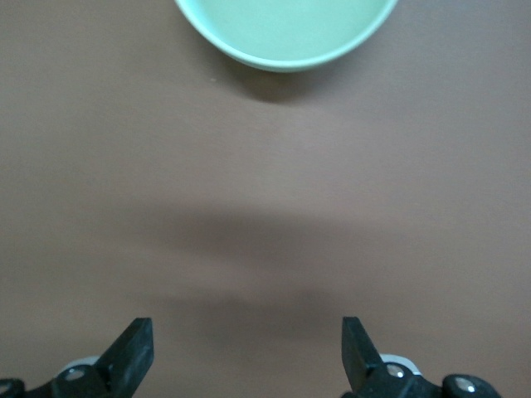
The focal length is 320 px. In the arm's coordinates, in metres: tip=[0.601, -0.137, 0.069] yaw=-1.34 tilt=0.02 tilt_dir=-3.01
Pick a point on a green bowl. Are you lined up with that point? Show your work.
Green bowl: pixel (271, 35)
Spot straight below the gripper: (254, 274)
Error right in the picture ≈ 0.016 m
Error up in the picture ≈ 0.166 m
Picture right, in the arm's axes = (cos(yaw), sin(yaw)) = (cos(-1.34), sin(-1.34)) = (0.229, -0.973)
Picture up, in the arm's axes = (-sin(yaw), cos(yaw)) = (0.973, 0.229)
Move = error right × picture right + error up × picture up = 0.016 × (0.229, -0.973) + 0.166 × (0.973, 0.229) = (0.165, 0.022) m
Target = tip + move = (0.601, -0.137) + (0.165, 0.022) = (0.766, -0.115) m
Length of the move = √(0.165² + 0.022²) = 0.166 m
Lined up (within 0.02 m)? 0.166 ≥ 0.02, so no
